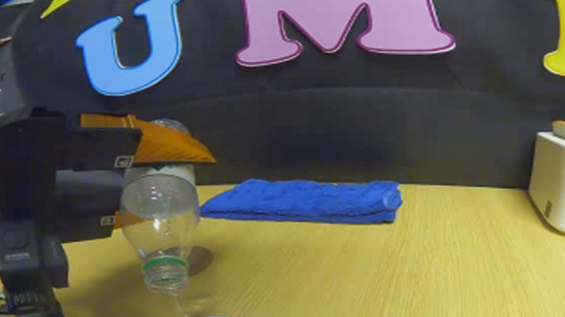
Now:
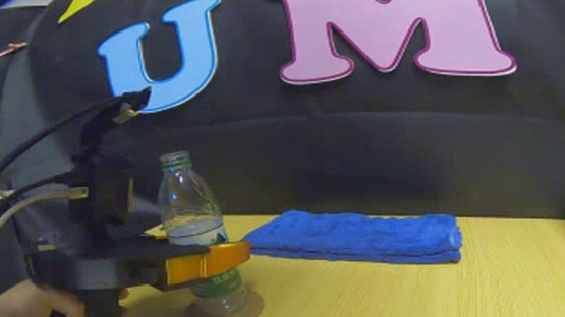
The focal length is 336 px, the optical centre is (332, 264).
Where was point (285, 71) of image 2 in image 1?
[240, 55]
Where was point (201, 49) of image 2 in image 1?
[167, 37]
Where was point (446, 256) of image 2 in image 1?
[379, 216]
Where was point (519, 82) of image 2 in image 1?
[460, 59]
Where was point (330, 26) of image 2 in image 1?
[281, 14]
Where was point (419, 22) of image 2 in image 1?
[363, 7]
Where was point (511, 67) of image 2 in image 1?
[450, 45]
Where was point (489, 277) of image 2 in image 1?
[420, 237]
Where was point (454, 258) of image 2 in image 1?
[387, 218]
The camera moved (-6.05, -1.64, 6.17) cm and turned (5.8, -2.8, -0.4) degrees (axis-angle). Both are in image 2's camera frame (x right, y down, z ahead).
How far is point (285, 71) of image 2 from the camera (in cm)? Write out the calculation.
In image 1: (240, 55)
Lens distortion: too large to triangulate
Depth by eye ≈ 48.8 cm
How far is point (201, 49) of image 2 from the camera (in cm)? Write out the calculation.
In image 1: (167, 37)
Lens distortion: too large to triangulate
Depth by eye ≈ 46.4 cm
